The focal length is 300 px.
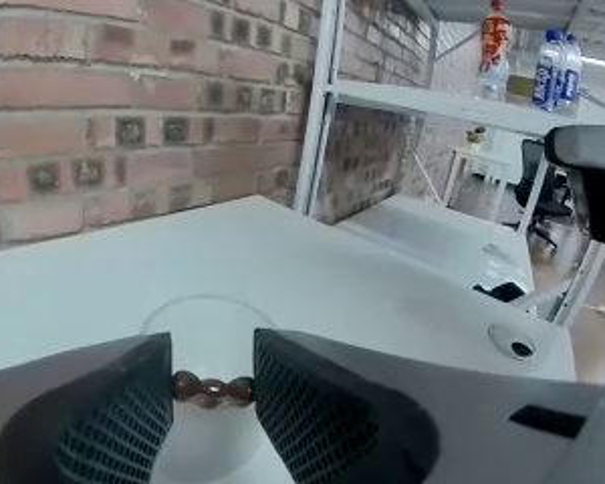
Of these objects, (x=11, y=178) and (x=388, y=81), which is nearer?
(x=11, y=178)

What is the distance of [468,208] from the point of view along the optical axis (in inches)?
145.66

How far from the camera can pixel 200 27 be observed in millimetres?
379

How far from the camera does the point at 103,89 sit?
1.007 feet

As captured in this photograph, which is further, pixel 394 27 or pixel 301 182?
pixel 394 27

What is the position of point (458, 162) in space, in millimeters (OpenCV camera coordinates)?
(1669, -766, 3117)

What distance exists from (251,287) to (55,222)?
28.4cm

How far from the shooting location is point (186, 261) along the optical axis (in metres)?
0.39

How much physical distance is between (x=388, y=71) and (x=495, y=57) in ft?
1.89

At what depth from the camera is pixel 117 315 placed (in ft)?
0.89

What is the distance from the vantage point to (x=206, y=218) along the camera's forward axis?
1.682ft

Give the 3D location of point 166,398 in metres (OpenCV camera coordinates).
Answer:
(-0.047, 0.061, 0.104)

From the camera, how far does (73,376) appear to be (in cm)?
6.7

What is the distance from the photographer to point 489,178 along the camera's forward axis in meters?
4.01

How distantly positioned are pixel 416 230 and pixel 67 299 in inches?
42.53

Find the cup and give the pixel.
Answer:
(208, 339)

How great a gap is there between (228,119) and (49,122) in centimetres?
31.3

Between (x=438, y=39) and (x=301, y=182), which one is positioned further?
(x=438, y=39)
